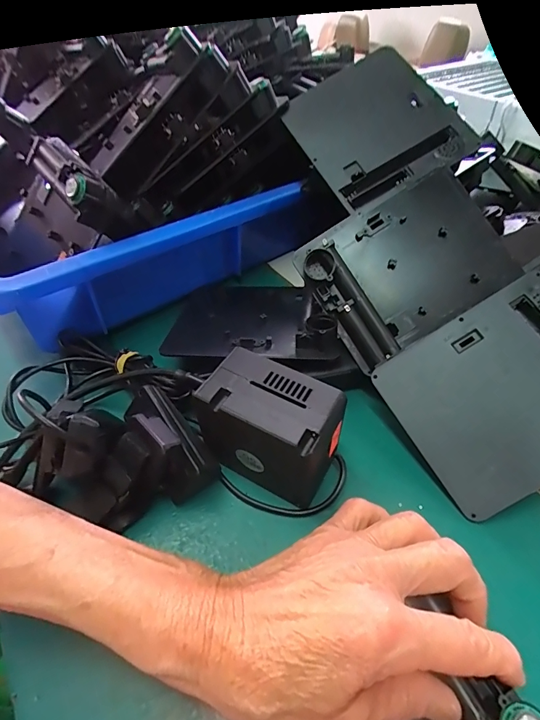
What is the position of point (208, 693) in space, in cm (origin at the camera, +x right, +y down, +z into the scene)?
(-2.4, 13.1, 15.7)

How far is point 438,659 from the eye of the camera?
0.16m

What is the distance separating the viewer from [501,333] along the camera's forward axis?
26.3 cm

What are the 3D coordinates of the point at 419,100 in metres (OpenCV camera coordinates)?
(0.120, -0.208, 0.321)

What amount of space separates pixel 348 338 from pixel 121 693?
0.788 ft

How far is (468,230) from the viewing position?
291mm

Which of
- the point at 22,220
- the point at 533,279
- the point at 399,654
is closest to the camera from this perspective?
the point at 399,654

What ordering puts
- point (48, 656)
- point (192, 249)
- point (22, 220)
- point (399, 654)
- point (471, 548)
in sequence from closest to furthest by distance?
point (399, 654), point (48, 656), point (471, 548), point (192, 249), point (22, 220)

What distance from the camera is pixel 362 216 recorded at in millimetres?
297

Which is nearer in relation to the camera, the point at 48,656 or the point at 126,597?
the point at 126,597

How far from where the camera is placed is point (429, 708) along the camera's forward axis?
0.17 m

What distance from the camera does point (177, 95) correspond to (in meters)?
0.30

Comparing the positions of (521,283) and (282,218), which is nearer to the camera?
(521,283)

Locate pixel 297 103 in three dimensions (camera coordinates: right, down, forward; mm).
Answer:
(23, -219, 342)

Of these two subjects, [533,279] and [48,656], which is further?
[533,279]

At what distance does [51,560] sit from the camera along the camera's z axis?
6.65 inches

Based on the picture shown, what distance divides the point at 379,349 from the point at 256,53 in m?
0.38

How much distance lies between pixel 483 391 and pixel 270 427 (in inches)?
5.86

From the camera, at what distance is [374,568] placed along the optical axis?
175 mm

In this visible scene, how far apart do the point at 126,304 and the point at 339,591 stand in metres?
0.27

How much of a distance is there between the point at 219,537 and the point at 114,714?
8.8 centimetres

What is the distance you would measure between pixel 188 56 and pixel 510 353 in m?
0.30

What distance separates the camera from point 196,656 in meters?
0.16
